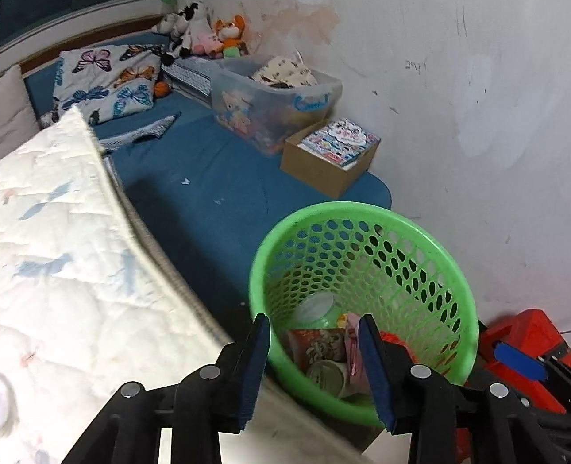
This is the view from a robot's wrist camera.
Q1. Of the cardboard box at (330, 160) and the spot at pixel (236, 358), is the latter farther from the camera? Answer yes or no.
A1. no

Q2. Who is nearer to the camera, the blue mattress at (206, 191) or the pale cup at (328, 377)?
A2. the pale cup

Q3. distance from the blue mattress at (206, 191) to the red snack wrapper at (317, 344)?
A3. about 0.523 m

Q4. depth from camera for the spot at pixel (257, 59)
A4. about 0.952 m

Q5. Need depth of the green perforated basket at (406, 262) from the camera.
A5. about 0.365 m

Q6. If I'm looking through this camera, how far away is the red snack wrapper at (317, 344)?
A6. about 0.389 m

Q7. Tell me the distance from the viewpoint to the spot at pixel (104, 338).
A7. about 0.162 m

Q8. Under 0.37 m from the camera, the spot at pixel (408, 116)? Answer yes or no.
A8. no

